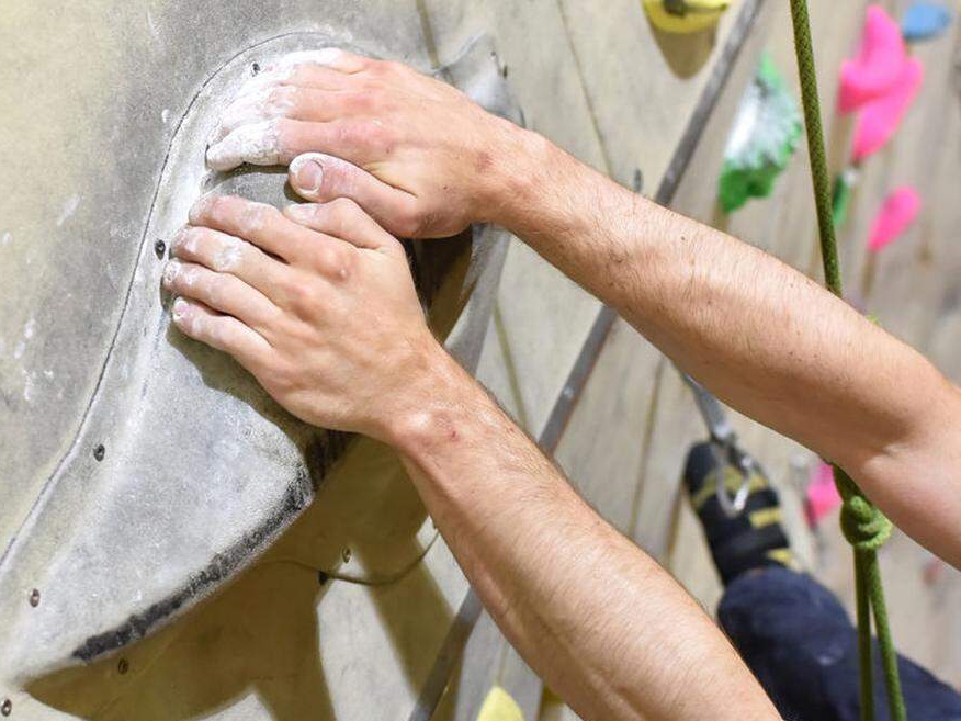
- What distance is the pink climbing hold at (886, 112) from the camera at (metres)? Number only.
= 2.75
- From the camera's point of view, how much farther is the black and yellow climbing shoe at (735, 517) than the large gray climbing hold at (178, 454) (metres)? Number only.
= 1.01
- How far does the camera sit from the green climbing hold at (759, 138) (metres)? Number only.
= 2.25
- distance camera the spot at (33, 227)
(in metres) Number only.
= 1.31
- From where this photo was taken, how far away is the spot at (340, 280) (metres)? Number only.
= 1.36
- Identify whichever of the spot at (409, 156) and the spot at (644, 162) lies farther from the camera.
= spot at (644, 162)
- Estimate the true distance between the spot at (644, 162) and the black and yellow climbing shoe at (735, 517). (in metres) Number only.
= 0.59
